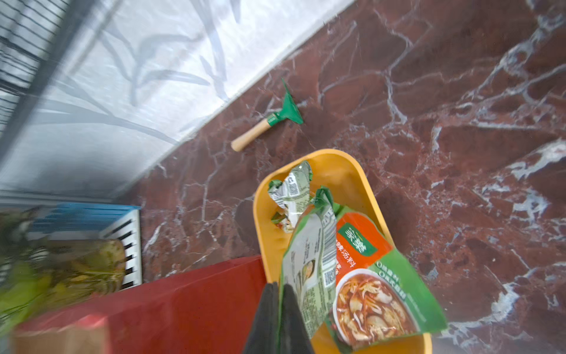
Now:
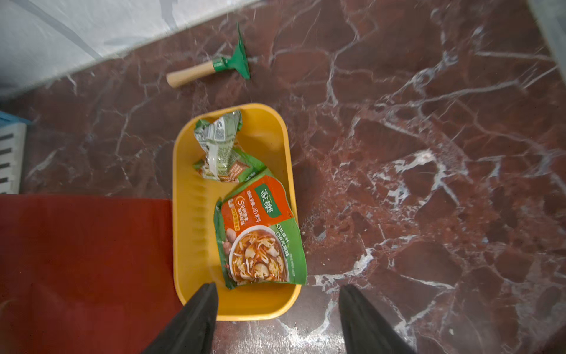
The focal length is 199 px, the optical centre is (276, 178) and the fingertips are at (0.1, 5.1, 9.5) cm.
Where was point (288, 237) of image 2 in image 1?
[396, 274]
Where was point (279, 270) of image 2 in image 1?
[401, 320]
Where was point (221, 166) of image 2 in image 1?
[303, 220]
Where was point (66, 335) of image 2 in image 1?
out of view
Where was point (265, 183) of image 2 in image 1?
[348, 221]
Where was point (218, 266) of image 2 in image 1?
[324, 329]
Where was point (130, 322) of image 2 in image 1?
out of view
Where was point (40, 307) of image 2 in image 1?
out of view
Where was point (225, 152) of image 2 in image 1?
[303, 205]
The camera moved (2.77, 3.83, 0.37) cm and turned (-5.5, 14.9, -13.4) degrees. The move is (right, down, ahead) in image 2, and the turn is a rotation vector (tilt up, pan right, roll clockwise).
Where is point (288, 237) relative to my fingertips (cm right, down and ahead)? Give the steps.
In image 1: (396, 274)
Lens distortion: small
Without the rotation = (396, 274) rotated by (5.5, -14.9, 13.4) degrees = (312, 260)
Disparity in x = 312 - 288 = 24 px
Pixels from centre = 312 - 276 = 36 px
Depth = (focal length * move right - pixels from centre * move ahead) / disparity = (199 * 2.77 - 36 * 0.37) / 24 = (551.23 - 13.32) / 24 = 537.91 / 24 = 22.4 cm
Right of the camera: about 1.3 cm
Down from the camera: about 6.2 cm
Offset = (right, down, depth) - fingertips = (1.3, 6.2, 22.4) - (0.1, 5.1, 9.5) = (1.2, 1.1, 12.9) cm
Would the fingertips close on that exact spot? no
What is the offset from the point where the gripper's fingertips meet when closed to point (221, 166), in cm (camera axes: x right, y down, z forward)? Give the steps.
In image 1: (303, 220)
Lens distortion: small, but non-square pixels can throw off triangulation
Depth by eye: about 24.6 cm
Right of the camera = (x - centre x) * depth / focal length = (221 - 276) * 24.6 / 199 = -6.8 cm
Down from the camera = (y - centre y) * depth / focal length = (166 - 178) * 24.6 / 199 = -1.5 cm
Offset = (right, down, depth) - fingertips = (-6.8, -1.5, 24.6) - (0.1, 5.1, 9.5) = (-6.9, -6.6, 15.1) cm
Would the fingertips close on that exact spot? no
